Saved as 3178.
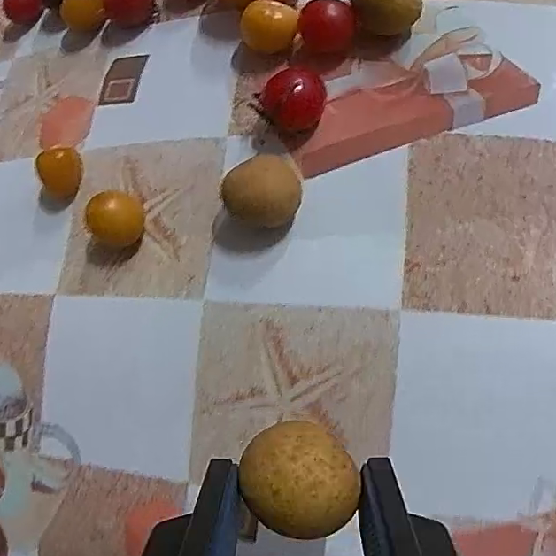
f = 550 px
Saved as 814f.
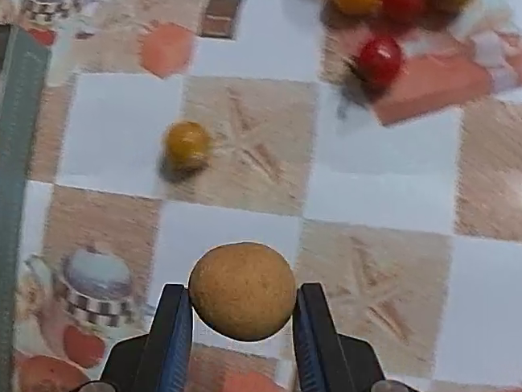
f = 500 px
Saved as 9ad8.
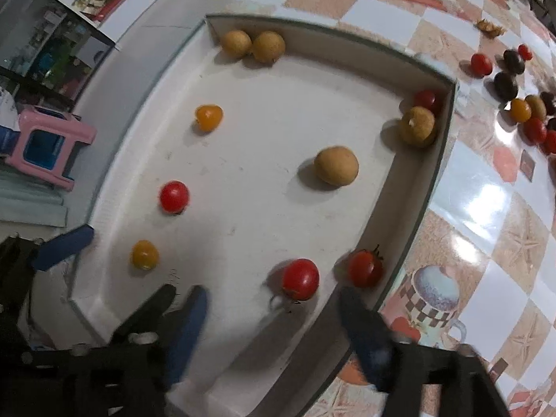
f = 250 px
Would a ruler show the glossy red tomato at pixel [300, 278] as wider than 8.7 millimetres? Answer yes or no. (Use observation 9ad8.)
yes

